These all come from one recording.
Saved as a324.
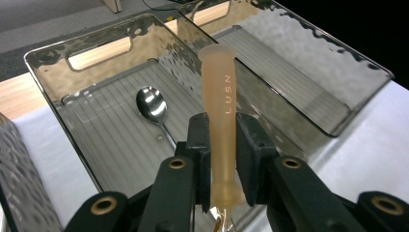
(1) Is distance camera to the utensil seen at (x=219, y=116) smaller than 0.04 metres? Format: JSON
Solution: {"value": false}
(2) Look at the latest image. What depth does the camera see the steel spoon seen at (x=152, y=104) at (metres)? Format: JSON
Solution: {"value_m": 0.260}
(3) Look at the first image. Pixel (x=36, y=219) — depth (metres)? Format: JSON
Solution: {"value_m": 0.163}
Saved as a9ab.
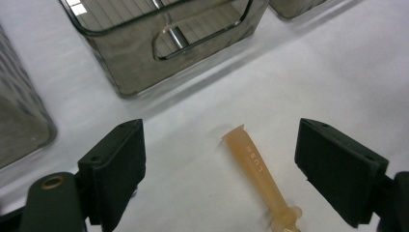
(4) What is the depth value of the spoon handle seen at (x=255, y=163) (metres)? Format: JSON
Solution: {"value_m": 0.152}
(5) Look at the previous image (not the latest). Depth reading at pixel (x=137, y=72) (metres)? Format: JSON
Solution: {"value_m": 0.318}
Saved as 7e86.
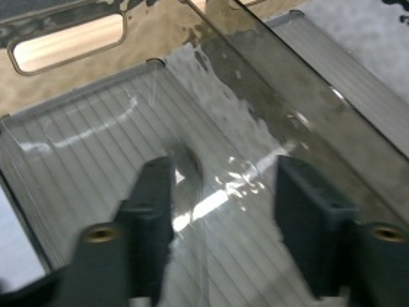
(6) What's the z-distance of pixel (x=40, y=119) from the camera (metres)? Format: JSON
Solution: {"value_m": 0.241}
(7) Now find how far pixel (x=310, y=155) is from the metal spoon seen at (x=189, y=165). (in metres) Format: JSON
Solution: {"value_m": 0.090}
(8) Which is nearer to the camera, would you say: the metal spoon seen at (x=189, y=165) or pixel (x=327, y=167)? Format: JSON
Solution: {"value": "pixel (x=327, y=167)"}
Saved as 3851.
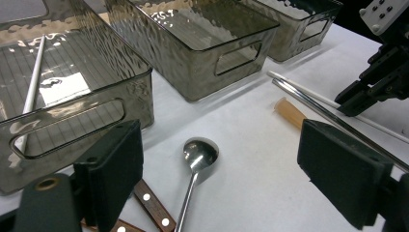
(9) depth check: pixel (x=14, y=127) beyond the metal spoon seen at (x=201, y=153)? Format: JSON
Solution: {"value": false}
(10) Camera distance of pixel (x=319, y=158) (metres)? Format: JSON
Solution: {"value_m": 0.083}
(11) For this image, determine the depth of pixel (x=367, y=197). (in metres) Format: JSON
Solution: {"value_m": 0.063}
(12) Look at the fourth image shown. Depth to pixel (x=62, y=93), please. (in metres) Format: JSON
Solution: {"value_m": 0.256}
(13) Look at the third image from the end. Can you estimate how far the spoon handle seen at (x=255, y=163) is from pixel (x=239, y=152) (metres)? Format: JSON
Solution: {"value_m": 0.014}
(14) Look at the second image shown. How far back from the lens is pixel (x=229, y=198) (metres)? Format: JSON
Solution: {"value_m": 0.155}
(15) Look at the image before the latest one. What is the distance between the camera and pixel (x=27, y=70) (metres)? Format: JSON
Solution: {"value_m": 0.220}
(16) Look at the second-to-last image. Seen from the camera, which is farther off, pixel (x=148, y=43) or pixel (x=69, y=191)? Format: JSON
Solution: {"value": "pixel (x=148, y=43)"}
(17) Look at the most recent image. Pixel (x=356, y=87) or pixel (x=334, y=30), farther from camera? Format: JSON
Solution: {"value": "pixel (x=334, y=30)"}
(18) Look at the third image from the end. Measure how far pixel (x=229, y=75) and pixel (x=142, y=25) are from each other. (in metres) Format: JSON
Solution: {"value_m": 0.099}
